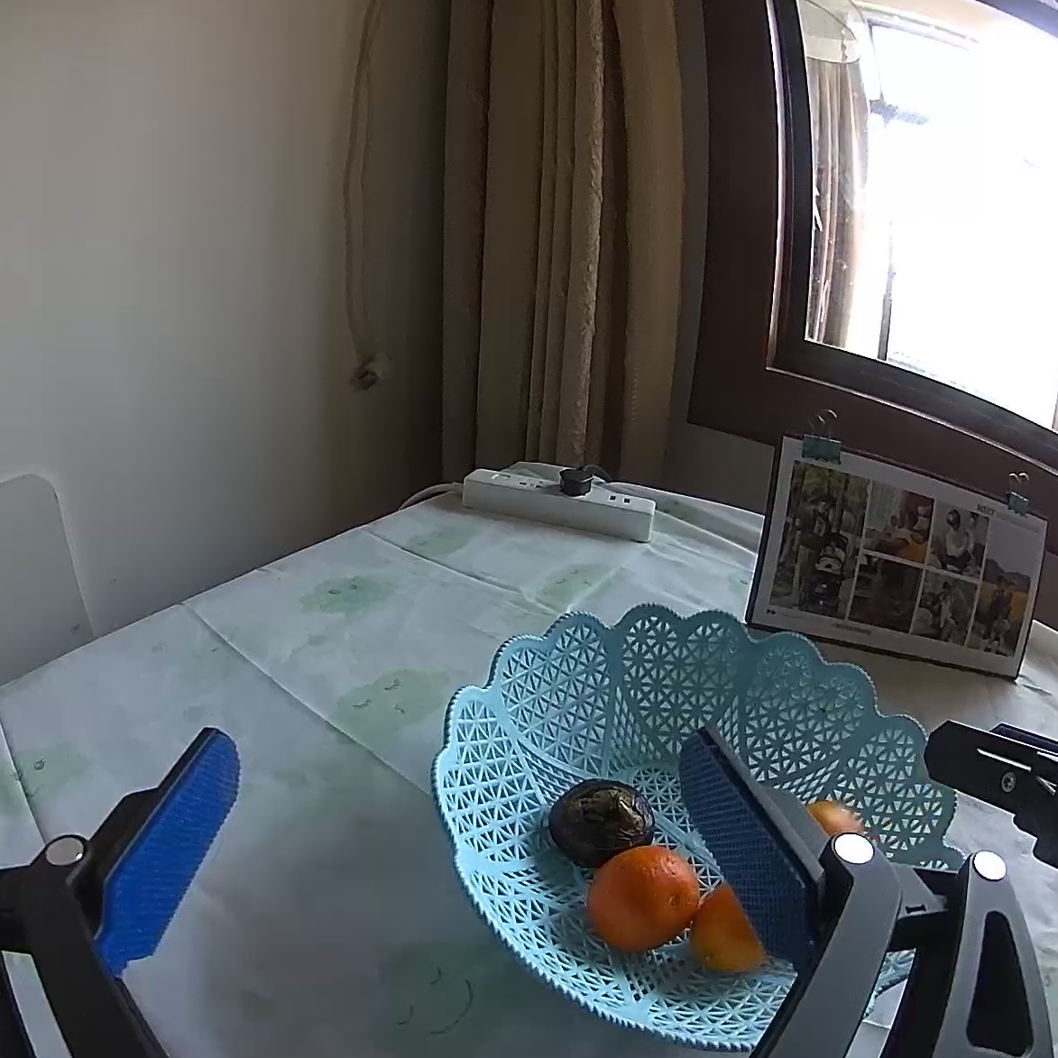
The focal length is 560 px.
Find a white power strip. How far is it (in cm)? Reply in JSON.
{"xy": [557, 502], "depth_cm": 50.5}
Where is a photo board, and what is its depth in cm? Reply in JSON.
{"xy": [902, 565], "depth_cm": 31.7}
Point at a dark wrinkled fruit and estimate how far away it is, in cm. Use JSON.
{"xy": [600, 822], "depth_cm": 18.7}
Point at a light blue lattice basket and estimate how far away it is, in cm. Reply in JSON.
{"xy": [639, 673], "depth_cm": 26.3}
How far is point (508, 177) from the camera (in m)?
0.66
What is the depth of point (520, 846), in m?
0.19
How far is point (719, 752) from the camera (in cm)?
9.4
